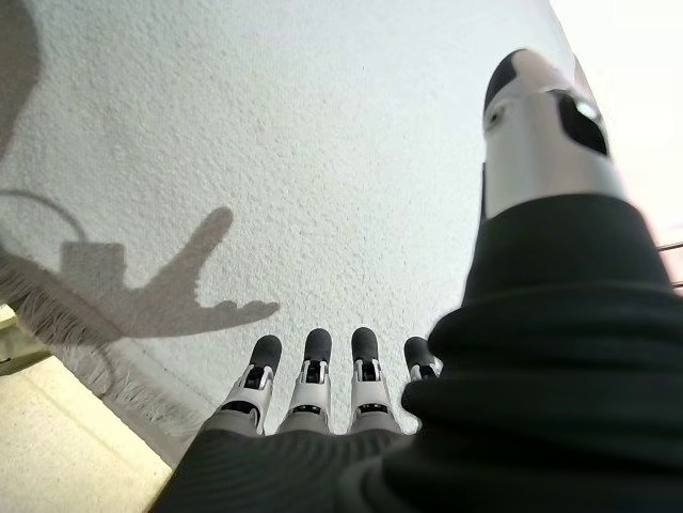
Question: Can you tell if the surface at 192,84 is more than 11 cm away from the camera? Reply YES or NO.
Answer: YES.

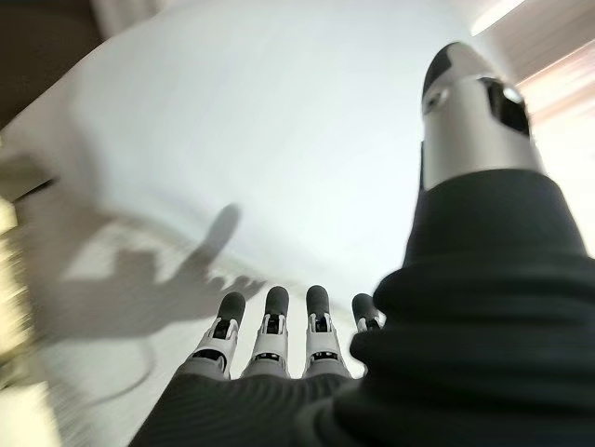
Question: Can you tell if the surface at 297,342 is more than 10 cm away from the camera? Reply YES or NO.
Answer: YES.

